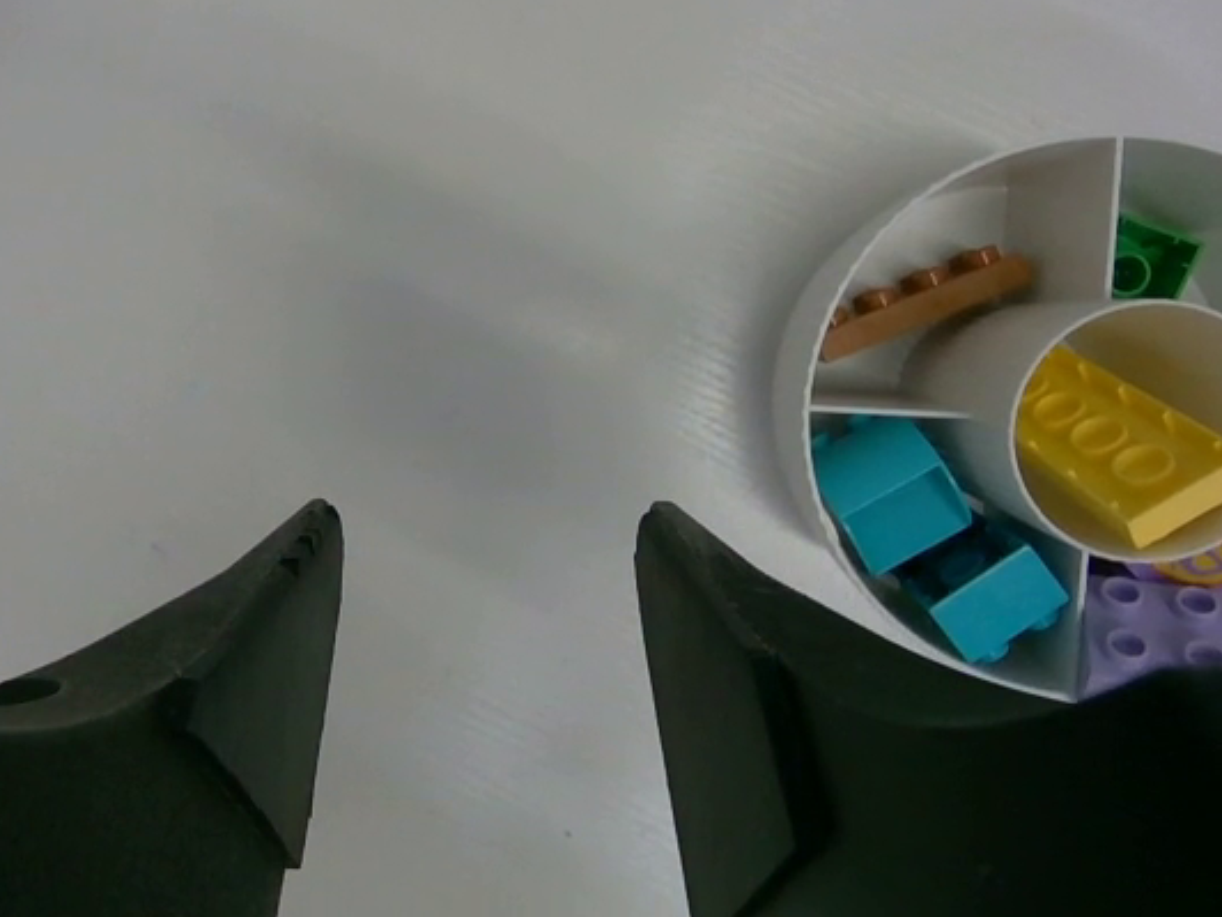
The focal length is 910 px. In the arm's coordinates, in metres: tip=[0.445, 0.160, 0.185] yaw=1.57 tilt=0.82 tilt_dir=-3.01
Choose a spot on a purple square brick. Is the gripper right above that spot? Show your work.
Purple square brick: at (1145, 628)
Spot straight below the gripper: (568, 428)
Offset right in the image: about 0.149 m
Offset up in the image: about -0.041 m
Image right, in the arm's axes = (cos(yaw), sin(yaw)) = (cos(1.57), sin(1.57)) = (0.001, 1.000)
Image up, in the arm's axes = (-sin(yaw), cos(yaw)) = (-1.000, 0.001)
Move = offset right * image right + offset up * image up = 0.149 * (0.001, 1.000) + (-0.041) * (-1.000, 0.001) = (0.041, 0.149) m
Target = tip + move = (0.445, 0.160) + (0.041, 0.149) = (0.486, 0.309) m
Length of the move = sqrt(0.041^2 + 0.149^2) = 0.155 m
Lined up (within 0.02 m)? 0.155 >= 0.02, so no
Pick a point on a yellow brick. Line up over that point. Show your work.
Yellow brick: at (1145, 467)
Spot straight below the gripper: (568, 428)
Offset right in the image: about 0.148 m
Offset up in the image: about -0.001 m
Image right, in the arm's axes = (cos(yaw), sin(yaw)) = (cos(1.57), sin(1.57)) = (0.001, 1.000)
Image up, in the arm's axes = (-sin(yaw), cos(yaw)) = (-1.000, 0.001)
Move = offset right * image right + offset up * image up = 0.148 * (0.001, 1.000) + (-0.001) * (-1.000, 0.001) = (0.001, 0.148) m
Target = tip + move = (0.445, 0.160) + (0.001, 0.148) = (0.446, 0.308) m
Length of the move = sqrt(0.001^2 + 0.148^2) = 0.148 m
Lined up to begin with (within 0.02 m)? 0.148 >= 0.02, so no
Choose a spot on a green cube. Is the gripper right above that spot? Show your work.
Green cube: at (1156, 260)
Spot straight below the gripper: (568, 428)
Offset right in the image: about 0.178 m
Offset up in the image: about 0.053 m
Image right, in the arm's axes = (cos(yaw), sin(yaw)) = (cos(1.57), sin(1.57)) = (0.001, 1.000)
Image up, in the arm's axes = (-sin(yaw), cos(yaw)) = (-1.000, 0.001)
Move = offset right * image right + offset up * image up = 0.178 * (0.001, 1.000) + 0.053 * (-1.000, 0.001) = (-0.053, 0.178) m
Target = tip + move = (0.445, 0.160) + (-0.053, 0.178) = (0.392, 0.338) m
Length of the move = sqrt((-0.053)^2 + 0.178^2) = 0.186 m
Lined up (within 0.02 m)? 0.186 >= 0.02, so no
